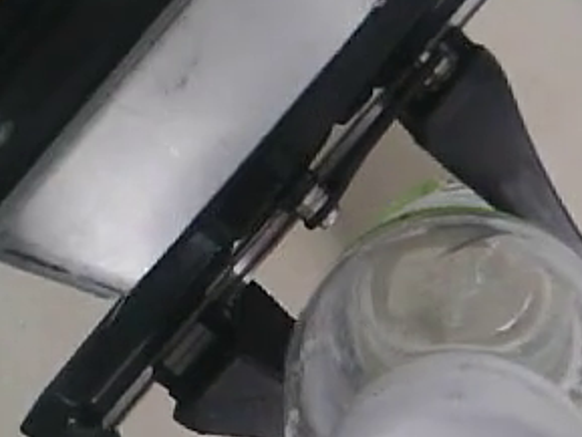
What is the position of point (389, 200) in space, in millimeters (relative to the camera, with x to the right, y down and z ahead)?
(34, -6, 344)

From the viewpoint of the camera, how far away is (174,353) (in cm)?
23.8

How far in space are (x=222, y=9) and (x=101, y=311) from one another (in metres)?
0.252

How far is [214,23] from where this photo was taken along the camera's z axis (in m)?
0.141

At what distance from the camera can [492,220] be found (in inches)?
7.29

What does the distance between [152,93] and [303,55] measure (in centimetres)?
2.2

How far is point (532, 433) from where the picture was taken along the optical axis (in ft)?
0.386

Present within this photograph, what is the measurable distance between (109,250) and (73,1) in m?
0.070

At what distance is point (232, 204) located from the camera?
0.211 m

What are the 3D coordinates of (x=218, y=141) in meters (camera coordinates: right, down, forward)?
(-0.011, -0.011, 0.148)

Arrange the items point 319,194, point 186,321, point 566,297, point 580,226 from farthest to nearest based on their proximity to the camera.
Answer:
point 580,226 > point 186,321 > point 319,194 > point 566,297

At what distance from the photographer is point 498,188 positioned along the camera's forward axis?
0.217 meters

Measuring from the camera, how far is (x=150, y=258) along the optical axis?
0.503 feet

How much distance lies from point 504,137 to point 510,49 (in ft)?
0.455

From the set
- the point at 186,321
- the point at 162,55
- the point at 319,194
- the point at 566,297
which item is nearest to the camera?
the point at 162,55

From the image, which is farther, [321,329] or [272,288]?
[272,288]

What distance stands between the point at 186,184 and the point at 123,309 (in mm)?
91

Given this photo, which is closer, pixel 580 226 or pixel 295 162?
pixel 295 162

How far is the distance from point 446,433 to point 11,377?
297 millimetres

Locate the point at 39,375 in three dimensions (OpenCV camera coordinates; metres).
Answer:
(-0.093, 0.059, 0.385)

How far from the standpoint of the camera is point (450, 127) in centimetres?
21.2

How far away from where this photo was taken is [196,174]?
149mm

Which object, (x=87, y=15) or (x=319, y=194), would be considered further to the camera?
(x=319, y=194)
